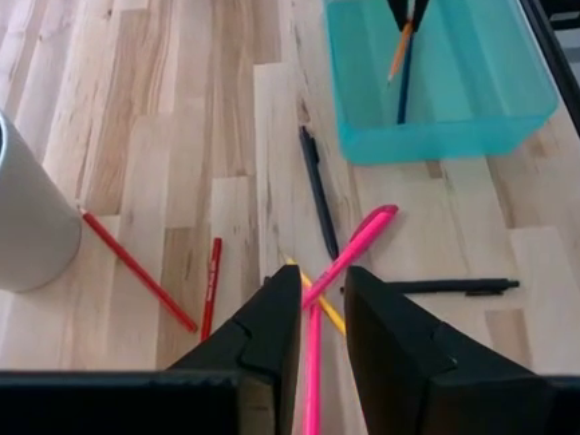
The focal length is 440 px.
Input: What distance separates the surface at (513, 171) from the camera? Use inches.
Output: 16.0 inches.
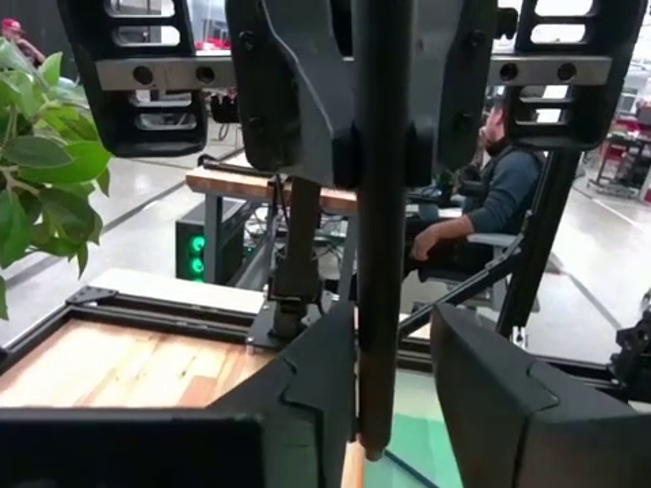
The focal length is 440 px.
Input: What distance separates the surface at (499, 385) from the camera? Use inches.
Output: 2.5 inches.
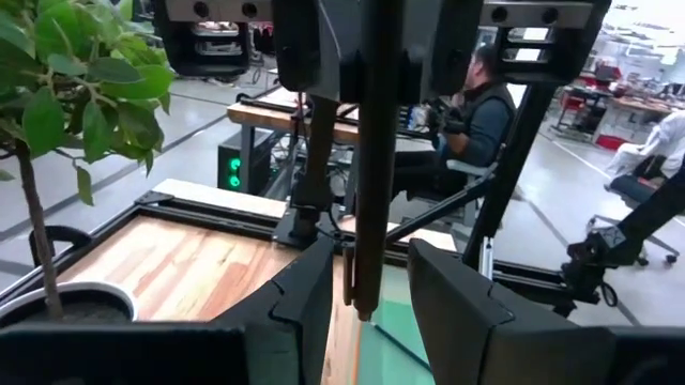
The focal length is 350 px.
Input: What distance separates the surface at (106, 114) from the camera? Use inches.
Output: 9.3 inches.
